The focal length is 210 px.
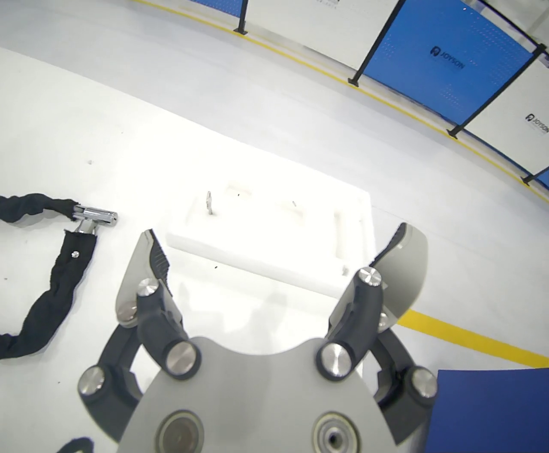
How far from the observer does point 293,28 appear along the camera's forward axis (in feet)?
6.93

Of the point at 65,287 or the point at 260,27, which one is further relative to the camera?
the point at 260,27

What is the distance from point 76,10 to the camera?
5.805 feet

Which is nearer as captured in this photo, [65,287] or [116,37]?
[65,287]

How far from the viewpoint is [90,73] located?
1340mm

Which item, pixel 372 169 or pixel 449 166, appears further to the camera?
pixel 449 166

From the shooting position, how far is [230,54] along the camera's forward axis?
77.05 inches

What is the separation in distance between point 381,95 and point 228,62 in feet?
5.98

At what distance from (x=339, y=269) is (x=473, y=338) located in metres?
1.56

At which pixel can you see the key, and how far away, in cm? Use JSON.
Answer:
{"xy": [209, 202], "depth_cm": 27.3}

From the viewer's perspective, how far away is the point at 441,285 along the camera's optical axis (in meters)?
1.18

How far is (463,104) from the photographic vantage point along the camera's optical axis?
7.131ft

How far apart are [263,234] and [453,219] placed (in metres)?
1.97

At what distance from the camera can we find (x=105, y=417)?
0.176 feet

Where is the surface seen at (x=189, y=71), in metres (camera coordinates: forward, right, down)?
(1.636, -0.632, -1.173)

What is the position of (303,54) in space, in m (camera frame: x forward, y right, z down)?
(2.300, 0.431, -1.863)

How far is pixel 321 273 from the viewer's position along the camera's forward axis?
270mm

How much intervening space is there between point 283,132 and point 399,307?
159.4cm
